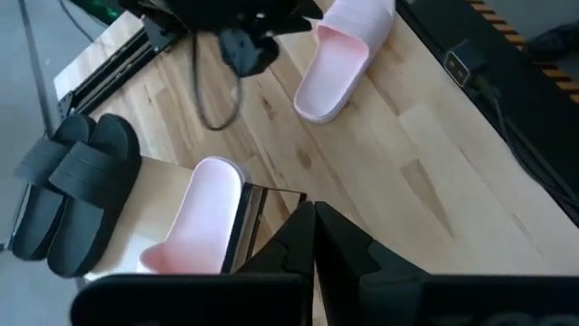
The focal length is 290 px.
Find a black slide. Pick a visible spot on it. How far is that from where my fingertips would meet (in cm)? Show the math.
Where the fingertips would meet: pixel (318, 216), depth ≈ 11.0 cm
Black slide: pixel (95, 173), depth ≈ 38.5 cm
Forward = object depth − fingertip depth = 38.5 − 11.0 = 27.5 cm
Right of the fingertips ≈ -27.0 cm
Down from the fingertips ≈ -0.9 cm
Straight-line distance = √(forward² + right² + down²) = √(27.5² + (-27.0)² + (-0.9)²) = 38.5 cm
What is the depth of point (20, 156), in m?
2.384
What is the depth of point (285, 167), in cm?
49.8
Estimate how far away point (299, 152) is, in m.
0.494
